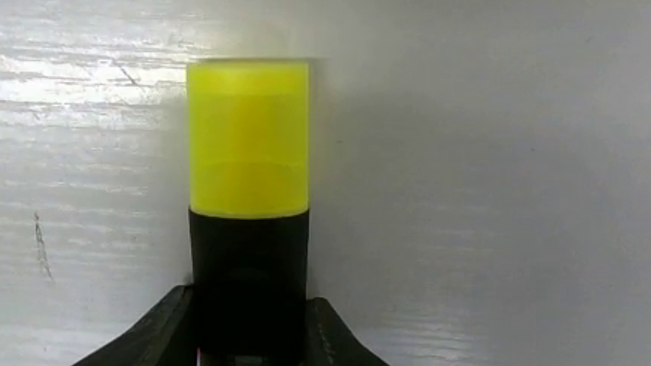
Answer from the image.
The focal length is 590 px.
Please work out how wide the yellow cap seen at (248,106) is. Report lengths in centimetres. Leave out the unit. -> 2.4
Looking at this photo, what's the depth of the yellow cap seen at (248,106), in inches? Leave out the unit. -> 4.5
